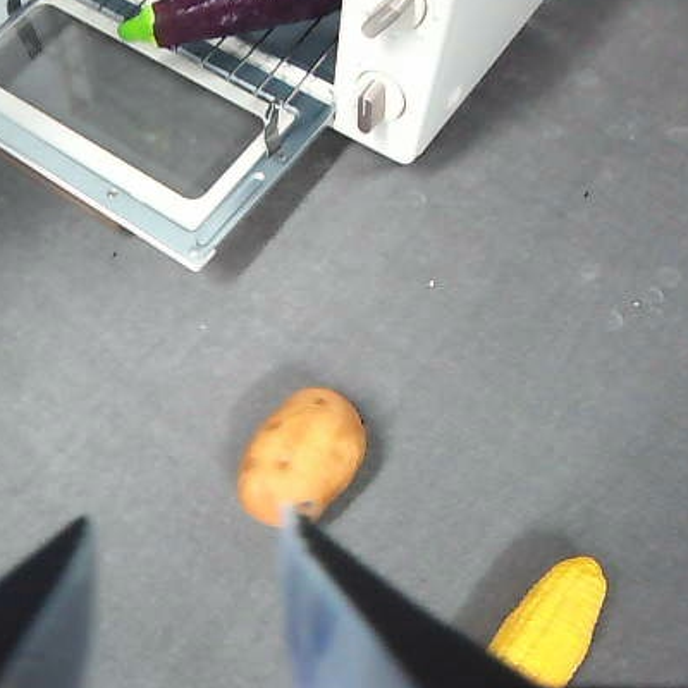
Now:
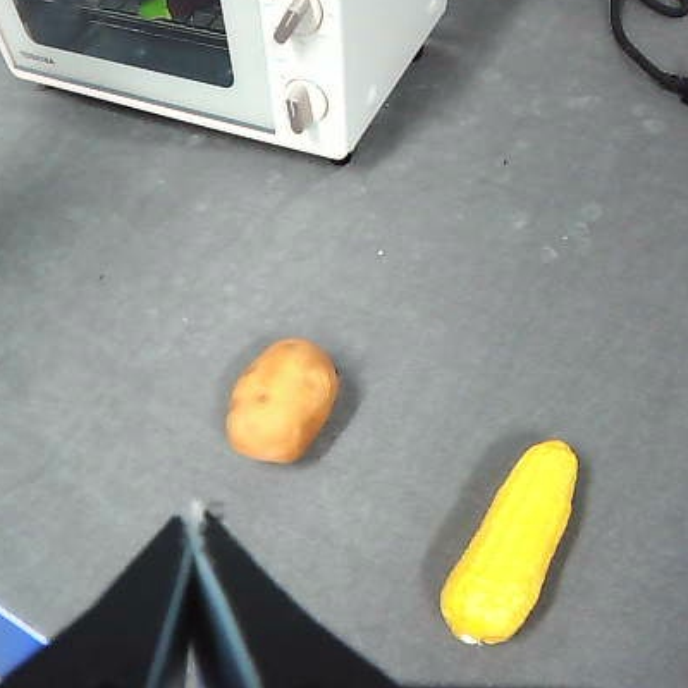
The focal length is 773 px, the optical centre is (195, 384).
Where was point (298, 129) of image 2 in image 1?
[365, 128]
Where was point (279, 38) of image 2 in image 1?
[368, 32]
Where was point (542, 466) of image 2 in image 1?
[571, 594]
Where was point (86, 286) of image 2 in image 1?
[97, 263]
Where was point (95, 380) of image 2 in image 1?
[96, 384]
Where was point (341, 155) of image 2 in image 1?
[407, 160]
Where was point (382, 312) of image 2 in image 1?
[423, 358]
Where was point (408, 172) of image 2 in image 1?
[477, 186]
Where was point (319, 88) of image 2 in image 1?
[399, 87]
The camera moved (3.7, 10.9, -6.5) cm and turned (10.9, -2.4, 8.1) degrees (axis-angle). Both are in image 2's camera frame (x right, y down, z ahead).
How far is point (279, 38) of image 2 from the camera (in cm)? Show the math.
Match in image 1: (368, 32)
Lens distortion: small
With the camera's turn undone = (368, 32) rotated by (-10.9, 2.4, -8.1) degrees = (351, 173)
Parallax in y = 173 − 38 = 135 px
Pixels from centre = 173 − 384 = -211 px
Depth = (focal length × move down − pixels from centre × move ahead) / parallax = (773 × 10.9 − (-211) × (-6.5)) / 135 = (8425.7 − 1371.5) / 135 = 7054.2 / 135 = 52.3 cm
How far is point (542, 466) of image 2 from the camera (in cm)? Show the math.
Match in image 1: (571, 594)
Lens distortion: small
With the camera's turn undone = (571, 594) rotated by (-10.9, 2.4, -8.1) degrees = (679, 704)
Parallax in y = 704 − 466 = 238 px
Pixels from centre = 704 − 384 = 320 px
Depth = (focal length × move down − pixels from centre × move ahead) / parallax = (773 × 10.9 − 320 × (-6.5)) / 238 = (8425.7 − (-2080)) / 238 = 10505.7 / 238 = 44.1 cm
